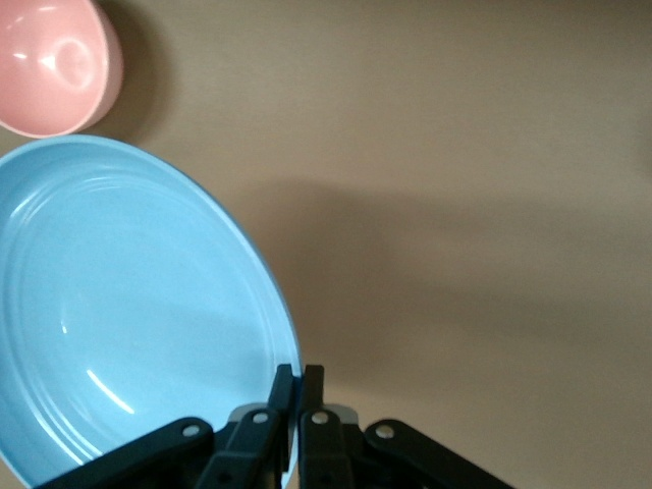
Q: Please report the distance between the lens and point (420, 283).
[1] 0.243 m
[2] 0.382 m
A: 2
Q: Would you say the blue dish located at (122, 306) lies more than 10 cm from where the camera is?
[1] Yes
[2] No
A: 1
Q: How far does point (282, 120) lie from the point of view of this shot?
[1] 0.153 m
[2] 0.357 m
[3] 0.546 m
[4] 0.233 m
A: 2
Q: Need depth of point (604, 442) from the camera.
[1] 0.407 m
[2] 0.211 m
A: 1
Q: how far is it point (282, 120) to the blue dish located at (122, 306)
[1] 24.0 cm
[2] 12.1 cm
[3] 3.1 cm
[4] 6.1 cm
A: 1
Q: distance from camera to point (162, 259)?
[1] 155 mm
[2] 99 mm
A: 1
